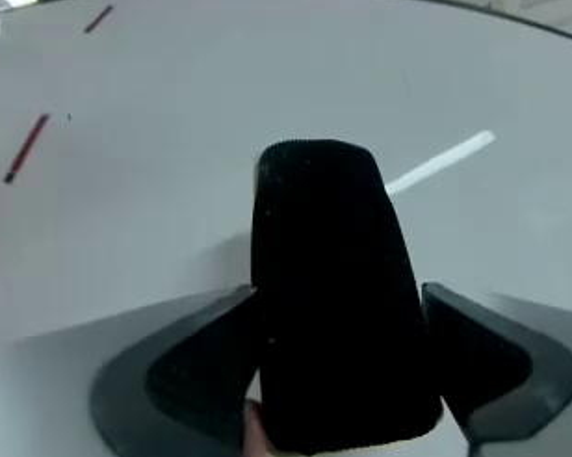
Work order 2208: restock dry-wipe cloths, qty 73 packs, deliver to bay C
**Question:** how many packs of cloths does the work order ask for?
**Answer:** 73 packs

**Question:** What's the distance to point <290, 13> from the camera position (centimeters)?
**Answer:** 24.7 cm

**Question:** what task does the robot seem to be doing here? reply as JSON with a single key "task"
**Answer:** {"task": "holding a dark block over a white surface with marks on it, possibly to wipe them off"}

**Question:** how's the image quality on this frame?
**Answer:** It's soft and a bit blurry, with the dark areas nearly pure black and little detail in them.

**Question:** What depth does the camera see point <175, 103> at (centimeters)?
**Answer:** 19.6 cm

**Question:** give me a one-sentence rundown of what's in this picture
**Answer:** A gripper's two dark fingers are on either side of a black block above a white surface with a couple of red strokes and a white strip, and a bit of a person's finger shows near the bottom.

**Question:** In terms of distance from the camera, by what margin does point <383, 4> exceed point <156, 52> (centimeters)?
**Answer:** 3.8 cm

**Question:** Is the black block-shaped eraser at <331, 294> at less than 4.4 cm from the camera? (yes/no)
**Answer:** No

